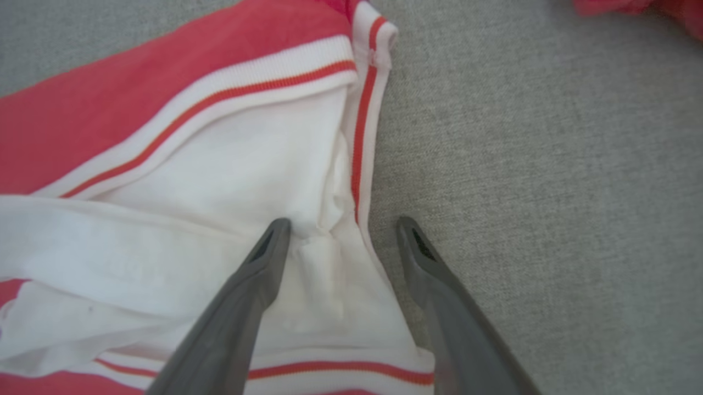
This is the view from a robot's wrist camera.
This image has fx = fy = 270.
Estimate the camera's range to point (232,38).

9.2 centimetres.

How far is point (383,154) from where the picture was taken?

10.2 centimetres.

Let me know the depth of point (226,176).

10.0 centimetres.

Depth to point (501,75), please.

9.8 centimetres.

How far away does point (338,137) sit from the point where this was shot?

9.6 centimetres.

